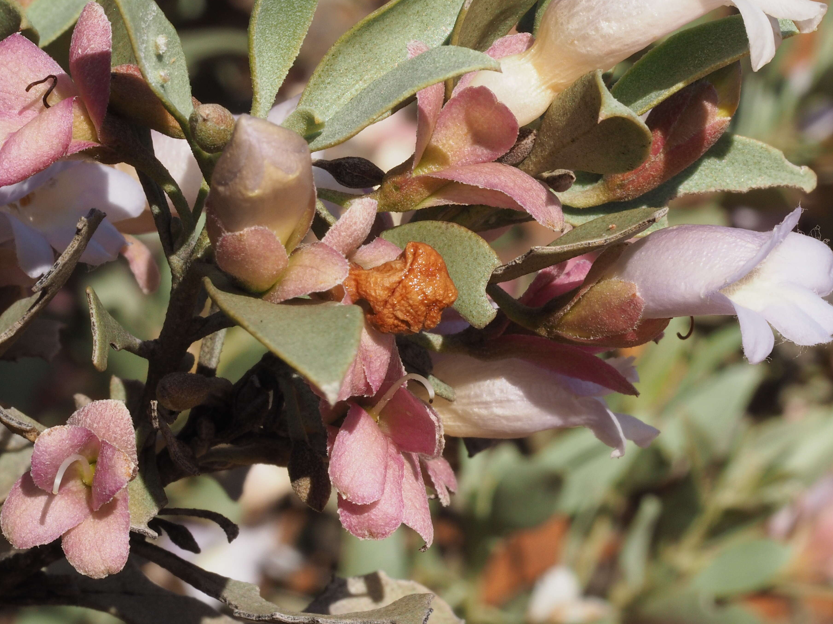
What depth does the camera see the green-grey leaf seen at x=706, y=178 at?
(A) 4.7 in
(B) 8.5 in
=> (A)
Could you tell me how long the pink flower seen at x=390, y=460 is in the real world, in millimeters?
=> 15 mm.
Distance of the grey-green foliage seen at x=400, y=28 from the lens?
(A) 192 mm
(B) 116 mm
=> (B)
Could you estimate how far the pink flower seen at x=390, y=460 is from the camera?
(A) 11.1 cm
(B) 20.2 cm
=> (A)
